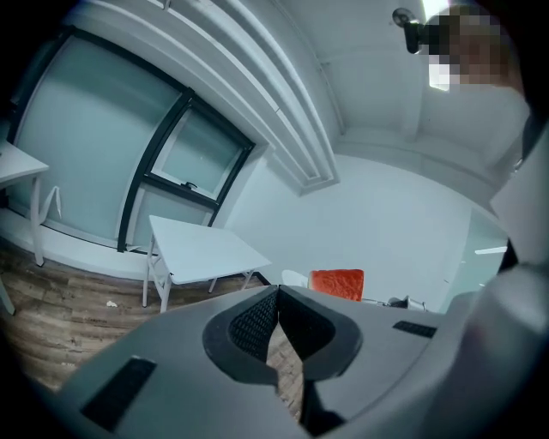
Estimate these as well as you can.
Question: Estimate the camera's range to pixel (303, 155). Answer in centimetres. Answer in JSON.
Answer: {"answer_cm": 156.1}

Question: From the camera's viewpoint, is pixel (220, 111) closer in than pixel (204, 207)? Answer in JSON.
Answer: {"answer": true}

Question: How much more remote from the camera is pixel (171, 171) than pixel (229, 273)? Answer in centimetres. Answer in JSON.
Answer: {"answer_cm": 39.0}

